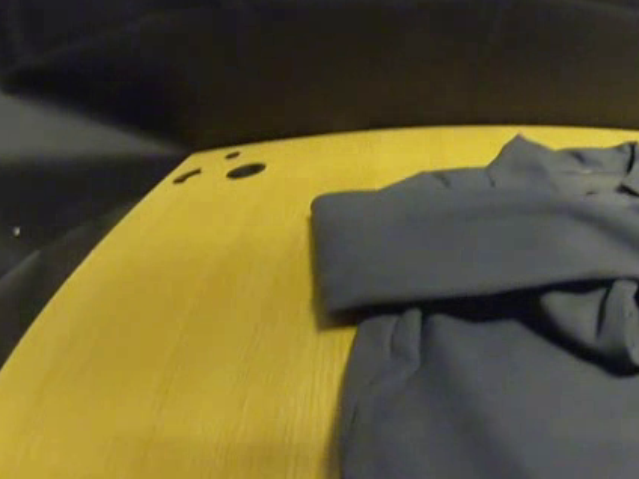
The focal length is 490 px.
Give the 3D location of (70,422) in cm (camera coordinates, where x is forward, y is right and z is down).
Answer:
(26.5, -17.3, 11.5)

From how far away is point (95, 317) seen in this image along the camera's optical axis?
1.225 feet

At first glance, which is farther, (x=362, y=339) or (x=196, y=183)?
(x=196, y=183)

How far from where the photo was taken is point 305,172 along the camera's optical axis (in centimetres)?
58.8

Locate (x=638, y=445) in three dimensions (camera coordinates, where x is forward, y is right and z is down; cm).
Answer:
(16.5, 14.3, 10.4)

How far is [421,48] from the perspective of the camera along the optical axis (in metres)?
0.607

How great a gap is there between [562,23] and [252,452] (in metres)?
0.645

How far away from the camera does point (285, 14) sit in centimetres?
58.5

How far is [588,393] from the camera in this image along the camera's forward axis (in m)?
0.201

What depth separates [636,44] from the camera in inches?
20.75

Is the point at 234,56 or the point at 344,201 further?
the point at 234,56

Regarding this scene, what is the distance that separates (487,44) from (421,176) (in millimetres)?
276

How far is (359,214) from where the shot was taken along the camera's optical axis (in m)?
0.392

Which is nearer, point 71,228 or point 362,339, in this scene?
point 362,339

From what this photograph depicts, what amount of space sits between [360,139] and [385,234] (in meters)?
0.368

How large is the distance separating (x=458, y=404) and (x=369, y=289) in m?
0.108

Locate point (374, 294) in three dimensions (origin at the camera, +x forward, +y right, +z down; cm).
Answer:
(29.6, 3.4, 3.9)

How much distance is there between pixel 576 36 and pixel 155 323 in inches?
24.41

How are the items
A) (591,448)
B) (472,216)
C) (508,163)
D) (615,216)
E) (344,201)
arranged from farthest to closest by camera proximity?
(508,163) → (344,201) → (472,216) → (615,216) → (591,448)

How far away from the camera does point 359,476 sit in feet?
0.610

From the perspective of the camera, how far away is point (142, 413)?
261 mm

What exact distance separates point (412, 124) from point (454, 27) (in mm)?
180

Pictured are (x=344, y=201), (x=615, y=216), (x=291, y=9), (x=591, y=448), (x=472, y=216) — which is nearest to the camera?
(x=591, y=448)
